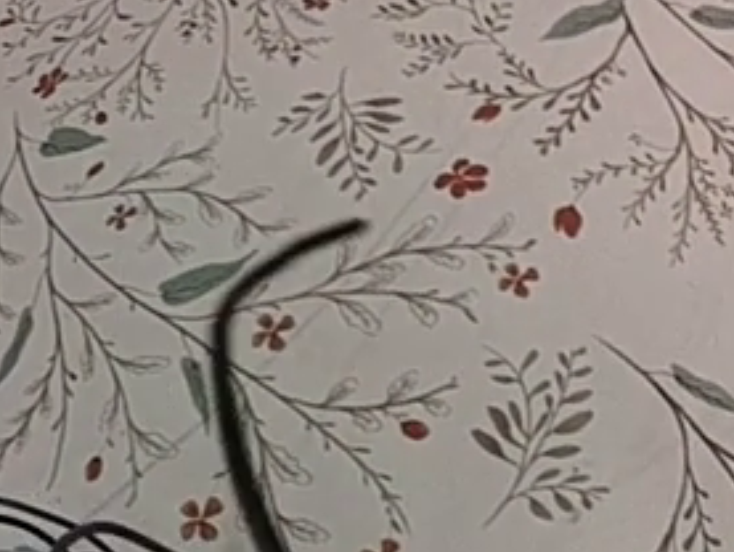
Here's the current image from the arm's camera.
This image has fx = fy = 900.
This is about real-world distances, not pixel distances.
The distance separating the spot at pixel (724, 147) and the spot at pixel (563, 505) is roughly 13.3 centimetres.
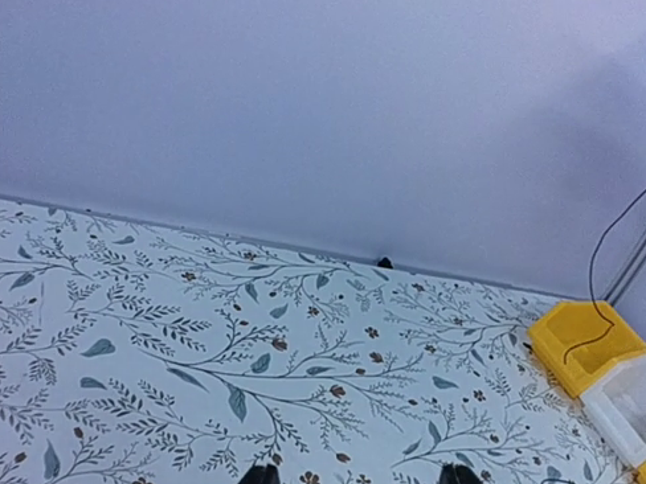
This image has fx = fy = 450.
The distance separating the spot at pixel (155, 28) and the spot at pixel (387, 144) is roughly 32.0 centimetres.
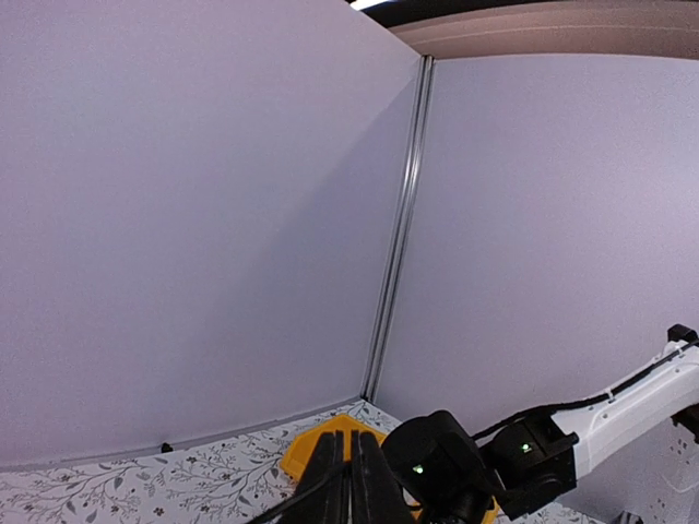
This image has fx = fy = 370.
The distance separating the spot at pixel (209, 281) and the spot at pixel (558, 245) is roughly 67.8 centimetres.
